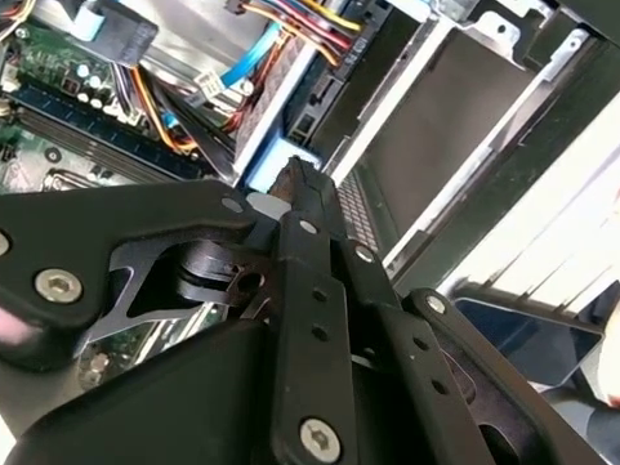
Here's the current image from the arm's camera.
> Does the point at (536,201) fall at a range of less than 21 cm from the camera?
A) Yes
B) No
B
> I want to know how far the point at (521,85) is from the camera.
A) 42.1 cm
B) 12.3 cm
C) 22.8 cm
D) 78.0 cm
C
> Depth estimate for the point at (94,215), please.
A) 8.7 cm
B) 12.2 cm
A
